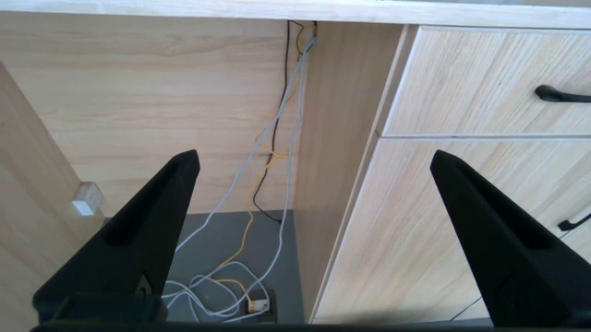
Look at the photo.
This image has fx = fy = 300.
The surface at [337, 34] and the surface at [27, 179] sit about 0.816 m from each other.
As far as I can tell, the surface at [27, 179] is 0.769 m from the camera.
The distance of the surface at [144, 115] from the surface at [126, 47] is about 0.191 m.
The depth at the surface at [337, 34] is 0.498 m.
From the lens, the surface at [97, 218] is about 1.065 m away.
Of the surface at [126, 47] and the surface at [144, 115], the camera is closer to the surface at [126, 47].
The surface at [212, 124] has a depth from the camera of 0.875 m.
The image puts the surface at [35, 182] at a depth of 0.796 m.
